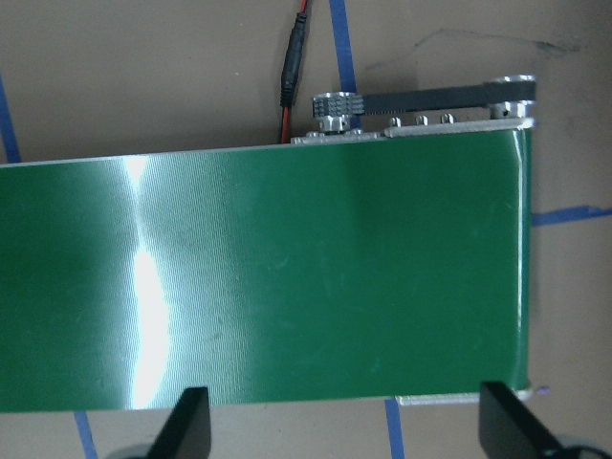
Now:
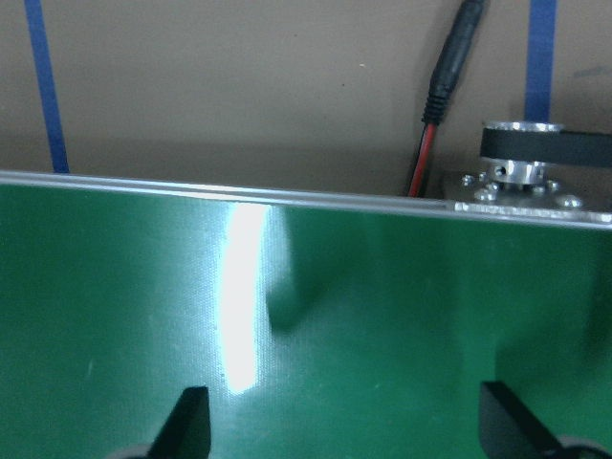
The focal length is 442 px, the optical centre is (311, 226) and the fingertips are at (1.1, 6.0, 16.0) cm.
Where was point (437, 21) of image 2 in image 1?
[279, 43]
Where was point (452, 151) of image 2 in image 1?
[303, 123]
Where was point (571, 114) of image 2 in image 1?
[369, 92]
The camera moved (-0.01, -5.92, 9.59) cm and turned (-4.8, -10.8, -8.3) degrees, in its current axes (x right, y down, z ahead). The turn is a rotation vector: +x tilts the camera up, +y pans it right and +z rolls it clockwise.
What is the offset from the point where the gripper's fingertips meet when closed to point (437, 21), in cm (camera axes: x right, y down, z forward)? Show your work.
In image 1: (279, 43)
Lens distortion: small
With the camera's turn undone = (279, 43) rotated by (4.8, 10.8, 8.3) degrees = (394, -1)
Shift in x = 394 - 437 = -43 px
Pixels from centre = 394 - 311 = 83 px
Depth = (focal length · move right - pixels from centre · move ahead) / shift = (442 · (-0.01) - 83 · 9.59) / (-43) = (-4.42 - 795.97) / (-43) = -800.39 / (-43) = 18.6 cm
Right of the camera = (x - centre x) · depth / focal length = (437 - 311) · 18.6 / 442 = 5.3 cm
Down from the camera = (y - centre y) · depth / focal length = (21 - 226) · 18.6 / 442 = -8.6 cm
Offset = (right, down, depth) - fingertips = (5.3, -8.6, 18.6) - (1.1, 6.0, 16.0) = (4.2, -14.6, 2.6) cm
Between the fingers? no
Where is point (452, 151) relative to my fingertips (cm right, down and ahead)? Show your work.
In image 1: (303, 123)
Lens distortion: small
With the camera's turn undone = (303, 123) rotated by (4.8, 10.8, 8.3) degrees = (406, 87)
Shift in y = 87 - 151 = -64 px
Pixels from centre = 87 - 226 = -139 px
Depth = (focal length · move down - pixels from centre · move ahead) / shift = (442 · (-5.92) - (-139) · 9.59) / (-64) = (-2616.64 - (-1333.01)) / (-64) = -1283.63 / (-64) = 20.1 cm
Right of the camera = (x - centre x) · depth / focal length = (452 - 311) · 20.1 / 442 = 6.4 cm
Down from the camera = (y - centre y) · depth / focal length = (151 - 226) · 20.1 / 442 = -3.4 cm
Offset = (right, down, depth) - fingertips = (6.4, -3.4, 20.1) - (1.1, 6.0, 16.0) = (5.3, -9.4, 4.1) cm
Between the fingers? no
